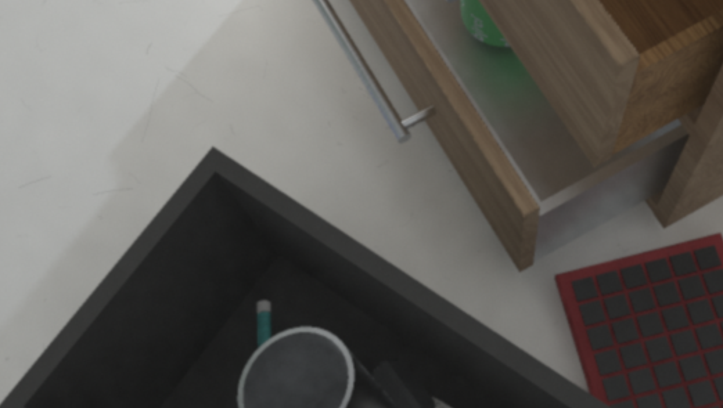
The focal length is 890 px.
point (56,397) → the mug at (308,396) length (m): 0.151
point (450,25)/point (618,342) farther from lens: point (450,25)
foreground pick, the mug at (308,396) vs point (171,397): mug at (308,396)
